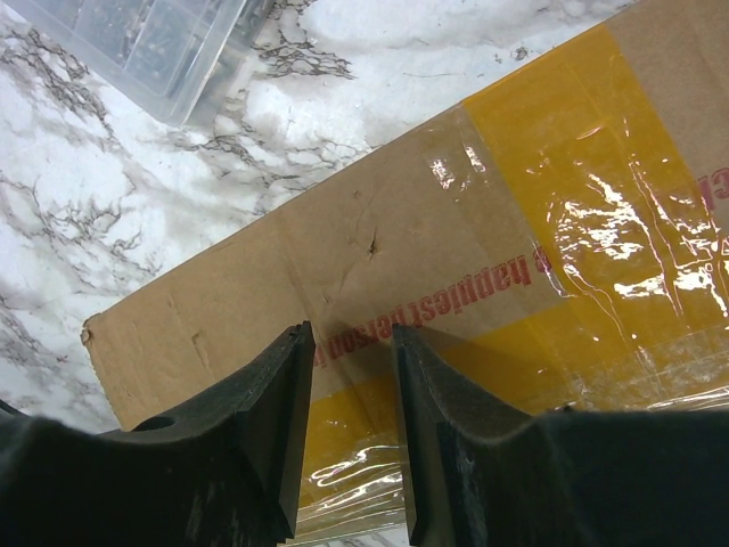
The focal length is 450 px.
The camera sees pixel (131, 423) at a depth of 7.5in.
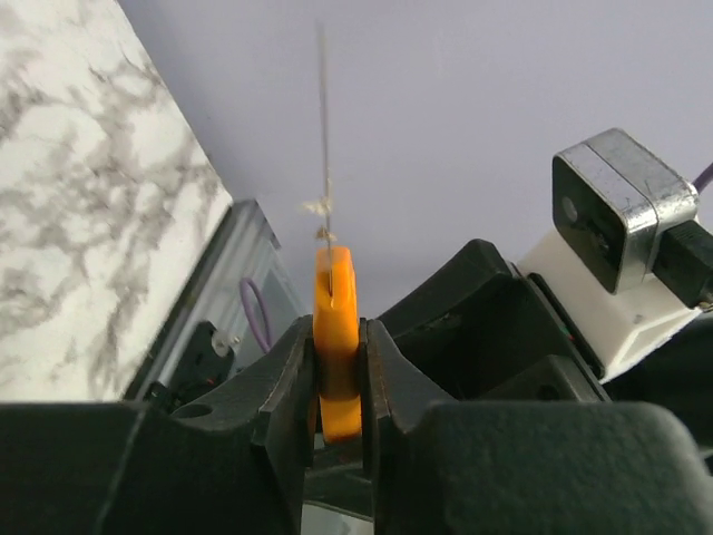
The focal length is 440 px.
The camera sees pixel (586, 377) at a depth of 5.7in.
